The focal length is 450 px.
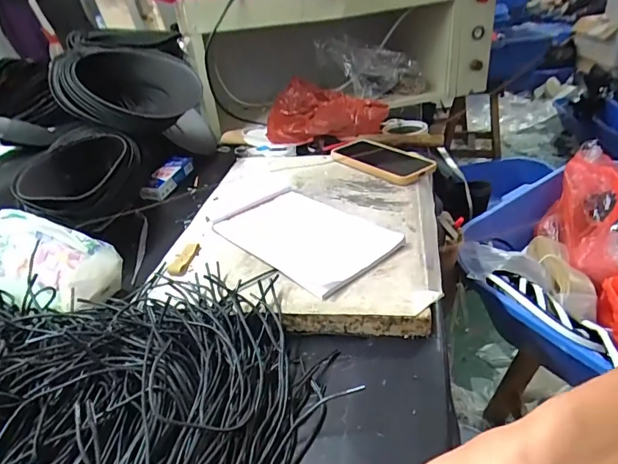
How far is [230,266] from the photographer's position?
50.8 centimetres

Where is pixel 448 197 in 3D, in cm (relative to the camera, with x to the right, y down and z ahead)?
(27.5, -6.7, 88.7)

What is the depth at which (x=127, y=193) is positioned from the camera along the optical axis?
2.332ft

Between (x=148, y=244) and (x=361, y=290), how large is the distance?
0.33 meters

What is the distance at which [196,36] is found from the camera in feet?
2.86

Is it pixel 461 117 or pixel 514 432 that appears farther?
pixel 461 117

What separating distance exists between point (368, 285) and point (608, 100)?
197.7 cm

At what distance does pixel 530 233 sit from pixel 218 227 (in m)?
0.60

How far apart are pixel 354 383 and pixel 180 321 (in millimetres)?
158

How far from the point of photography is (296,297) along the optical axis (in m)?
0.44

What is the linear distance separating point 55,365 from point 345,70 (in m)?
0.87

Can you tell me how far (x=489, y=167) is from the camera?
6.227ft

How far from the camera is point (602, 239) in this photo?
69.9cm

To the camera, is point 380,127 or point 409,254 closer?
point 409,254

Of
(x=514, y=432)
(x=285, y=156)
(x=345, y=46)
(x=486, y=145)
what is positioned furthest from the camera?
(x=486, y=145)

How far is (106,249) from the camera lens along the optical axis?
49.4 cm

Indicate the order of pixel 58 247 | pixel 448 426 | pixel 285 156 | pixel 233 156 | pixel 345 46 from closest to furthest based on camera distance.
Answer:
pixel 448 426 → pixel 58 247 → pixel 285 156 → pixel 233 156 → pixel 345 46

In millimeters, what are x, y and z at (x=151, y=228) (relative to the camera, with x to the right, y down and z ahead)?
(-230, -5, 657)

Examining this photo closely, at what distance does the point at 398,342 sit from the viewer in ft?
1.35

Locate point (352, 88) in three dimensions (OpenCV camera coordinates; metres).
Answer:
(0.105, -0.345, 1.082)

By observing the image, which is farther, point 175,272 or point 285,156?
point 285,156

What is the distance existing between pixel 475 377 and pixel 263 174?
2.809ft

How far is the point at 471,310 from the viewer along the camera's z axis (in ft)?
4.12
